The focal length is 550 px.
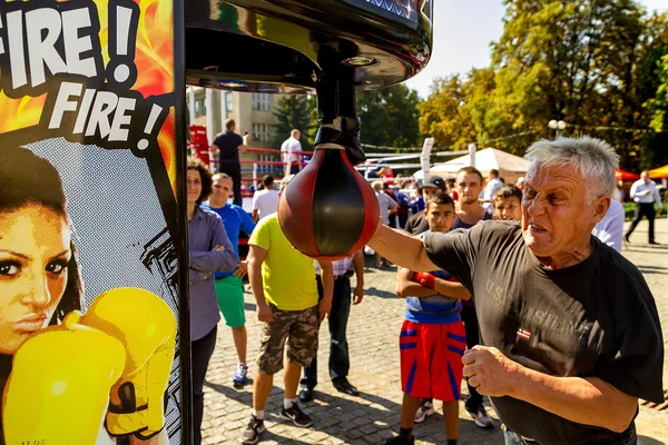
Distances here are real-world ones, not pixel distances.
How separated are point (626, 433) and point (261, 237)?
2.99m

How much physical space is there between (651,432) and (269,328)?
3.11 meters

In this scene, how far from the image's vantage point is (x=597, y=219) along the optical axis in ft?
7.18

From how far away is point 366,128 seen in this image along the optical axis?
1943 inches

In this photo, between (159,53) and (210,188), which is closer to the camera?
(159,53)

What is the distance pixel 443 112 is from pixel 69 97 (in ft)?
133

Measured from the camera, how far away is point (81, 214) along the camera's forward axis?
2.96ft

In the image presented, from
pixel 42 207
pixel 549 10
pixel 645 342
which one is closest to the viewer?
pixel 42 207

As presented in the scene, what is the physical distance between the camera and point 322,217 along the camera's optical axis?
1441 mm

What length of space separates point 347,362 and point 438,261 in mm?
2904

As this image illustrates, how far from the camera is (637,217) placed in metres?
15.0

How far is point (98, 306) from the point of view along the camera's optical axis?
924 mm

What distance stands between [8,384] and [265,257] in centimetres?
370

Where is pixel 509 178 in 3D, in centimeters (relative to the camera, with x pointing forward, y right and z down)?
(1603, 514, -129)

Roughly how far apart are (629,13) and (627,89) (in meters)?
4.27

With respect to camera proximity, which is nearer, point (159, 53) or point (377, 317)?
point (159, 53)

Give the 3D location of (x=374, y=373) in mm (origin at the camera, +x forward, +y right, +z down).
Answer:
(5648, 420, 1559)

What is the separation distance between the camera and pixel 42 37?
83 centimetres

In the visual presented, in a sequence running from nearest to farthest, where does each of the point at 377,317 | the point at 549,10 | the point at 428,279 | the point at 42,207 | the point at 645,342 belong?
the point at 42,207
the point at 645,342
the point at 428,279
the point at 377,317
the point at 549,10

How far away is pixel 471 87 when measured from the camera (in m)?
38.0

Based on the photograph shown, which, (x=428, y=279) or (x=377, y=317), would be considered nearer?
(x=428, y=279)

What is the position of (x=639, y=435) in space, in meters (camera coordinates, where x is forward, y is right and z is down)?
(4.20, 2.35, 1.64)

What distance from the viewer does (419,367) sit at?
4.09 metres
